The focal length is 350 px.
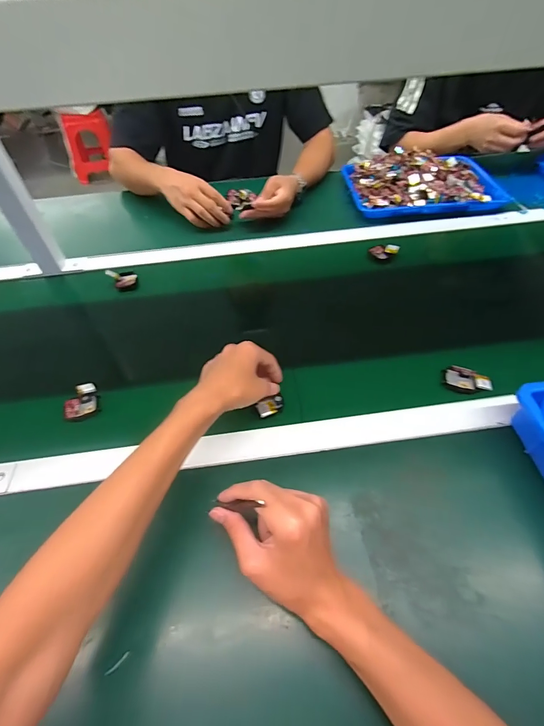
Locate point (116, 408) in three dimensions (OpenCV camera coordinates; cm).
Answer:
(-24.7, 7.3, 55.9)

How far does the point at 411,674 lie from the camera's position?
0.904 feet

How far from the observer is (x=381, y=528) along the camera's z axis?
1.261 ft

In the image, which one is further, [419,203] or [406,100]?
[406,100]

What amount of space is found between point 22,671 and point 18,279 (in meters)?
0.681

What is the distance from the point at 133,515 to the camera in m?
0.294

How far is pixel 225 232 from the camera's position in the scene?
2.579ft

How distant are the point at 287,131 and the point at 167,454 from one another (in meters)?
0.978

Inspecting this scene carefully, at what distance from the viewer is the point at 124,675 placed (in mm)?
379

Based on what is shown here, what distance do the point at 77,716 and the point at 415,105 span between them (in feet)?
4.409

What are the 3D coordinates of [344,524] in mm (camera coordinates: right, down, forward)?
(82, 183, 401)

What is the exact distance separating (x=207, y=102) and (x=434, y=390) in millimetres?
829

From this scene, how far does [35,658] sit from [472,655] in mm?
358

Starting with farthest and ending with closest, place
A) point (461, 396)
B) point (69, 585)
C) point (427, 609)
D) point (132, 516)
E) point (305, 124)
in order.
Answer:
point (305, 124), point (461, 396), point (427, 609), point (132, 516), point (69, 585)

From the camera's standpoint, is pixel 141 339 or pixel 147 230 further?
pixel 141 339

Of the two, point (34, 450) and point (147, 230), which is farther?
point (147, 230)

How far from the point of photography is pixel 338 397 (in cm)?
50.9

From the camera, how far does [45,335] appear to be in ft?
2.643

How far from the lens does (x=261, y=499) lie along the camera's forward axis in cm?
31.1

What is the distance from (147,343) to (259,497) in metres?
0.816

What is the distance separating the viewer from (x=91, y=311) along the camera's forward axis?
820 millimetres

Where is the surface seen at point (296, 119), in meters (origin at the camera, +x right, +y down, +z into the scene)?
(0.063, -0.630, 0.913)

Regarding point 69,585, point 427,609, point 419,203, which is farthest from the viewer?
point 419,203
